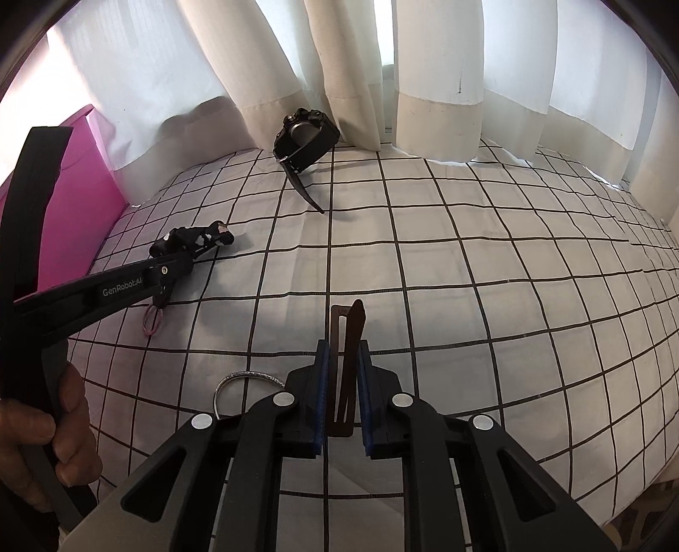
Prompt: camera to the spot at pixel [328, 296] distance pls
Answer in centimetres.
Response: approx. 16.2 cm

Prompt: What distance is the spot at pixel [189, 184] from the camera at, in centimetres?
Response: approx. 28.4 cm

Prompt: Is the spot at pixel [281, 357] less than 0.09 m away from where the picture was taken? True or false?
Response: false

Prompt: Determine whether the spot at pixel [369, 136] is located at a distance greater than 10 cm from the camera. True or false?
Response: true

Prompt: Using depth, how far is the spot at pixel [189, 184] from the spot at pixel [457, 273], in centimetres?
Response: approx. 32.9 cm

